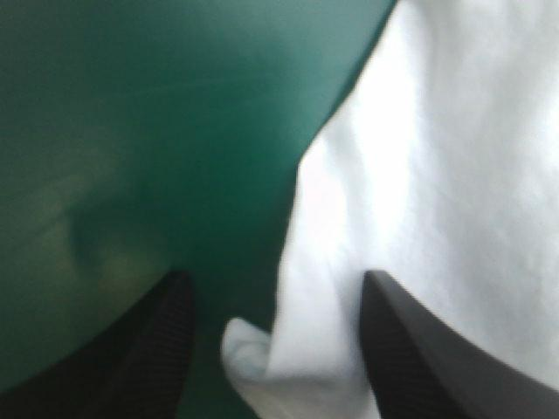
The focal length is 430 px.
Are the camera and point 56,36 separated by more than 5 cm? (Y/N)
Y
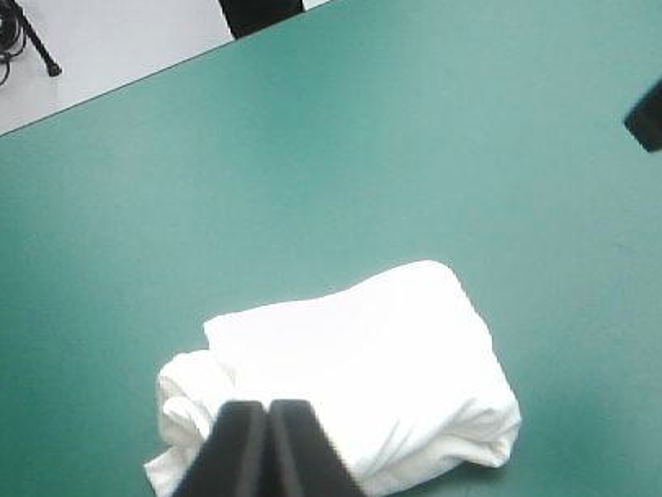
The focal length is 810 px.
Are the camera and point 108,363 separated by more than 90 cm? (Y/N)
N
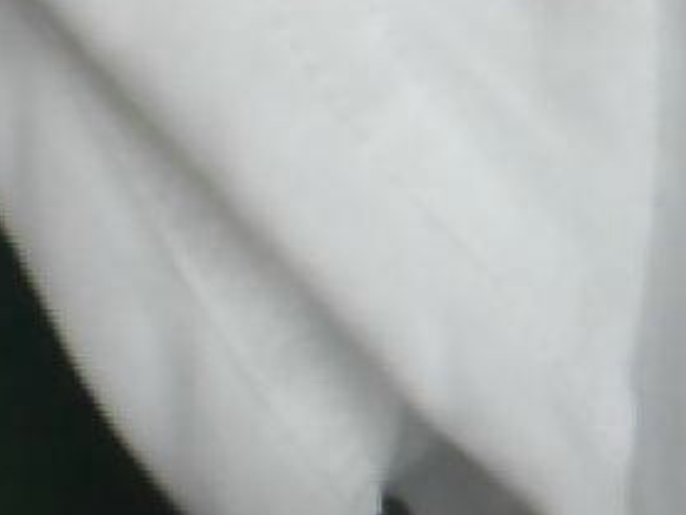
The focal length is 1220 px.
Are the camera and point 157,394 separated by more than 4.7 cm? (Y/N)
Y
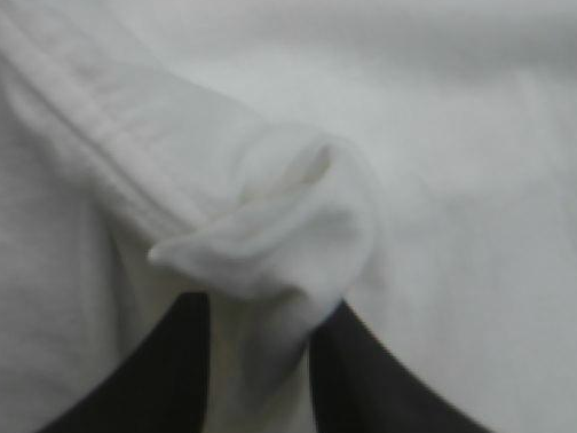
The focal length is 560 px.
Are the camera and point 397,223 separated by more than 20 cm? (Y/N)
N
